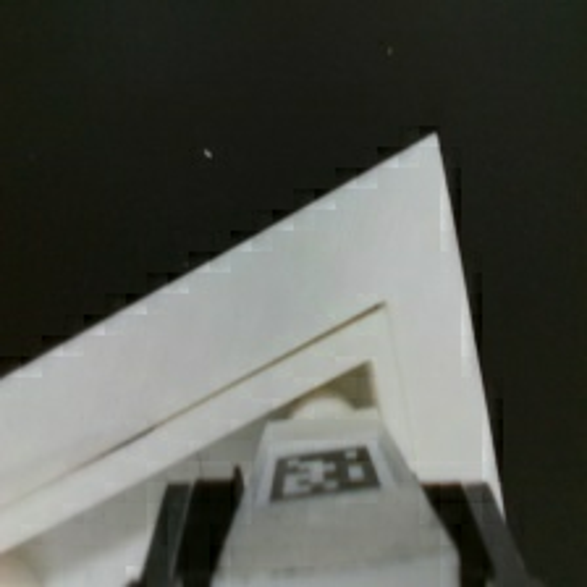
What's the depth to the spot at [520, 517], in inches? 5.5 inches.
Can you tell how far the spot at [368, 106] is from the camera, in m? 0.140 metres.
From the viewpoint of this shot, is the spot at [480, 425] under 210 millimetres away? Yes.
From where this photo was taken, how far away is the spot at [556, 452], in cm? 13.9 centimetres.
